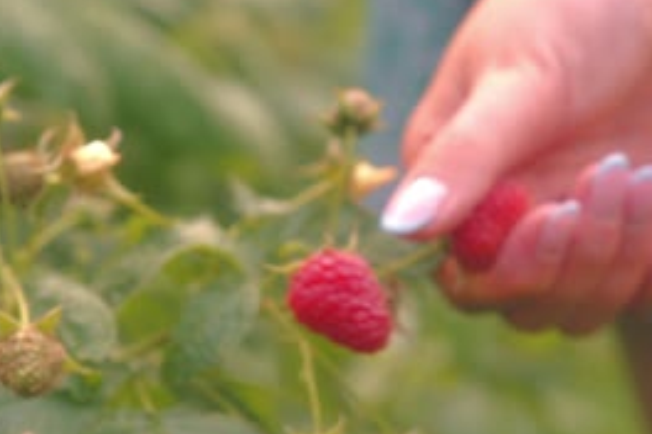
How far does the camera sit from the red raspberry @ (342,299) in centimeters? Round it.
The camera is 47 cm from the red raspberry @ (342,299).
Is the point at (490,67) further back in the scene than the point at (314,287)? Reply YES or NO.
YES.
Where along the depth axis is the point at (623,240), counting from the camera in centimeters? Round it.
That's 56 cm.
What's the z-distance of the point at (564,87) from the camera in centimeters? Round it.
I'd say 58 cm.
